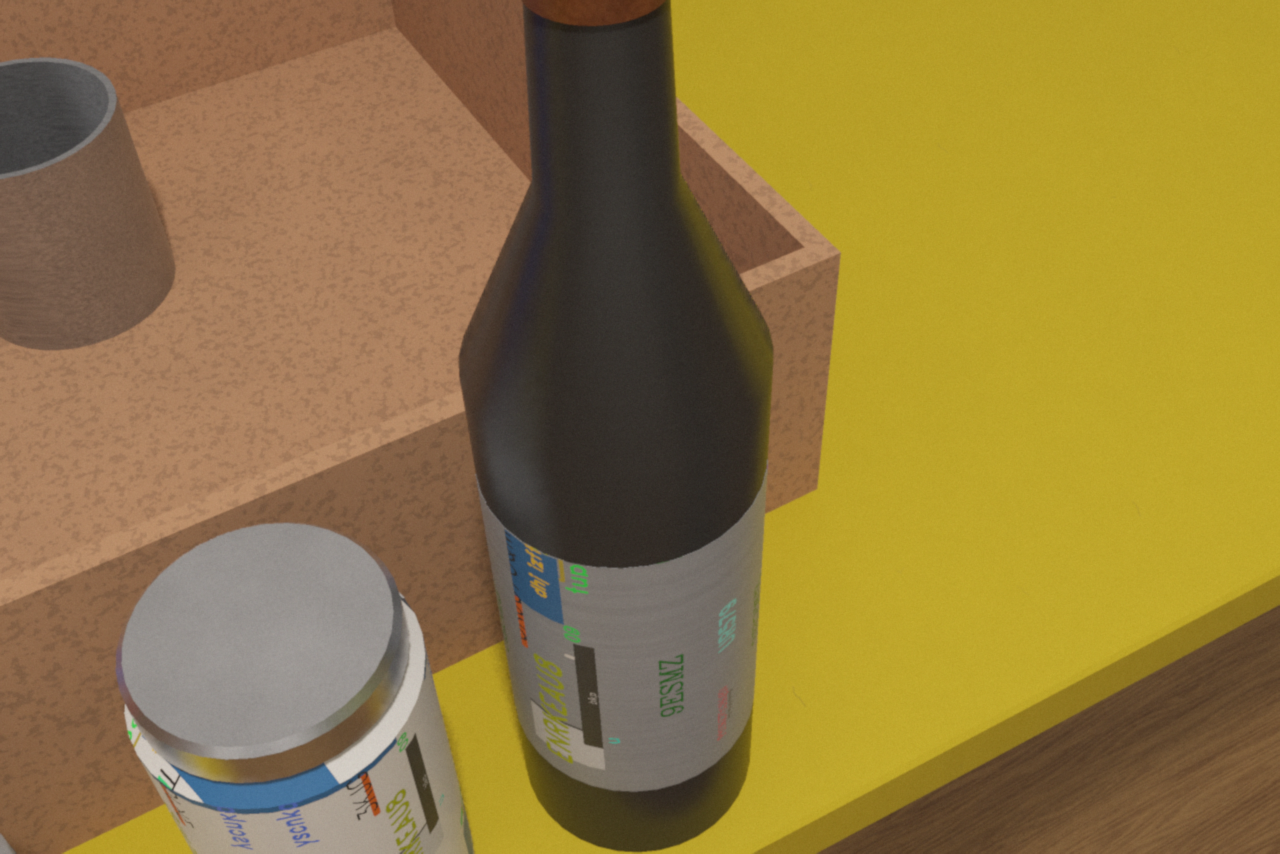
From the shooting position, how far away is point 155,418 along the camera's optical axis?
0.586 meters

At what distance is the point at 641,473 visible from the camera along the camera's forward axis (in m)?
0.319

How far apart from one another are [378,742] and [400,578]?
0.378ft

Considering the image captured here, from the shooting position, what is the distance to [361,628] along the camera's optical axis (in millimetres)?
347

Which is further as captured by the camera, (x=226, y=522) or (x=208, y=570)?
(x=226, y=522)

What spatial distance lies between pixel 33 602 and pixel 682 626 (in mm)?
175

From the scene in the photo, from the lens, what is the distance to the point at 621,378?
30.8cm

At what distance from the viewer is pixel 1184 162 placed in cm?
68.7

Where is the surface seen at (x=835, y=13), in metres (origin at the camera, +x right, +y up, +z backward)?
(0.108, 0.228, -0.786)

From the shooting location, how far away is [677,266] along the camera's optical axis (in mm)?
304

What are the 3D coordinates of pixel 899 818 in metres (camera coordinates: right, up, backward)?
(0.260, -0.392, -1.425)

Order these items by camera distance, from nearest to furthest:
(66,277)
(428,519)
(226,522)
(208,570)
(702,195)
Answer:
(208,570), (226,522), (428,519), (702,195), (66,277)

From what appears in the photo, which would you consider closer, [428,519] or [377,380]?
[428,519]

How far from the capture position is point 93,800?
45.0 cm

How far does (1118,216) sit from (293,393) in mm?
382

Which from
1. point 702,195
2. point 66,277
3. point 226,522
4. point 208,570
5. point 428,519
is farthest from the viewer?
point 66,277

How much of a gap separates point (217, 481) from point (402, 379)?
87mm

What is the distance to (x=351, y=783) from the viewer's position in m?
0.344

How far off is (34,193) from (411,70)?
0.248 m

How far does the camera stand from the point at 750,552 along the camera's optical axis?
14.58 inches

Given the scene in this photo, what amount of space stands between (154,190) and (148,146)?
0.038m

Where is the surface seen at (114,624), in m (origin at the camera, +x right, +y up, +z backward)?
(-0.149, -0.056, -0.405)
